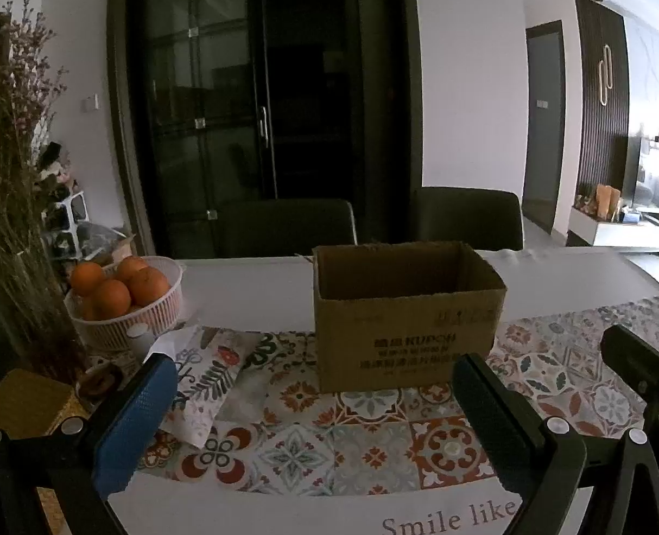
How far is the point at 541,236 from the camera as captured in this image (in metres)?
2.750

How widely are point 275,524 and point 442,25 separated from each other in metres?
1.762

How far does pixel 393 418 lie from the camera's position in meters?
0.385

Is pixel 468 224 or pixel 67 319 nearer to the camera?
pixel 67 319

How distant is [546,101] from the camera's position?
2.506 metres

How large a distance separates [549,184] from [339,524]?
136.59 inches

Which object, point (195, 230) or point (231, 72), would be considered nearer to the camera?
point (231, 72)

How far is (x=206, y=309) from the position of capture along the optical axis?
616 mm

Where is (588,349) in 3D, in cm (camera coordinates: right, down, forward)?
(45.5, 14.4, 44.3)

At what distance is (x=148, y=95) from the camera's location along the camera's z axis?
4.652ft

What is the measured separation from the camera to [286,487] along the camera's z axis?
0.302 meters

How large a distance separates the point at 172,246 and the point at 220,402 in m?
1.683

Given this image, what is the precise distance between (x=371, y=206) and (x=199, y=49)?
1268mm

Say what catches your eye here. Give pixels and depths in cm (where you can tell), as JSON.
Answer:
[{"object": "open brown cardboard box", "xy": [405, 321], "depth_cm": 36.9}, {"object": "patterned table runner", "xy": [362, 446], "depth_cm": 35.0}, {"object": "floral tissue pouch", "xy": [204, 381], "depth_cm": 38.1}, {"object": "yellow woven mat", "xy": [14, 430]}]

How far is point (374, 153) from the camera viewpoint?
5.591 ft

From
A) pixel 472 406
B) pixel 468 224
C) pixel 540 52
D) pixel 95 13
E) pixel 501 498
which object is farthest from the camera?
pixel 540 52

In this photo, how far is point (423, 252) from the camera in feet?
1.605

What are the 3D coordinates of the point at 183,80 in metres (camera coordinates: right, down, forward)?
(-0.741, -0.962, 1.404)
